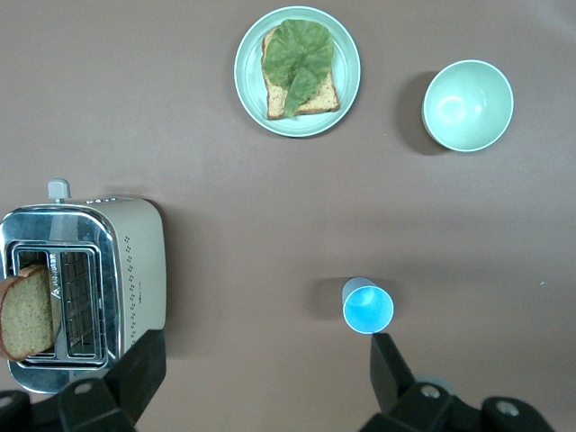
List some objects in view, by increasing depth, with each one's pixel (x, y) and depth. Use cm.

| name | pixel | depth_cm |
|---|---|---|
| bread slice | [26, 328] | 42.0 |
| silver toaster | [104, 257] | 43.1 |
| green lettuce leaf | [300, 53] | 53.9 |
| bread slice | [327, 99] | 55.5 |
| mint green bowl | [468, 105] | 56.0 |
| mint green plate | [247, 77] | 56.2 |
| blue cup | [367, 308] | 58.2 |

